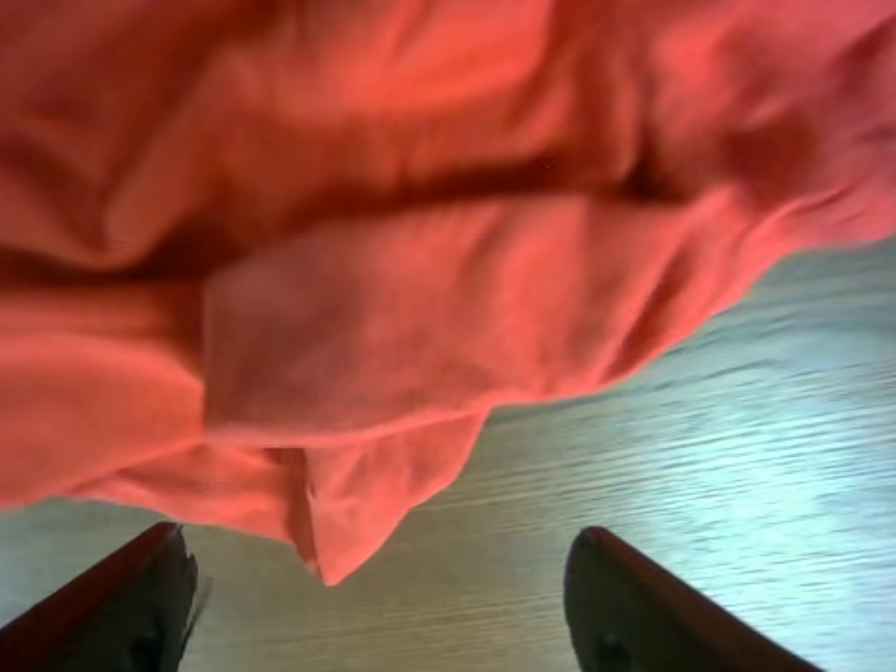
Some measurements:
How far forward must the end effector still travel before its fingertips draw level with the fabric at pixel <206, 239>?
Something like 10.6cm.
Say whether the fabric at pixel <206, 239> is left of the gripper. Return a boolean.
true
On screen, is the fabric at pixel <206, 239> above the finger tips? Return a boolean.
True.
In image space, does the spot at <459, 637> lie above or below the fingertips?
In the frame, the spot at <459, 637> is below the fingertips.
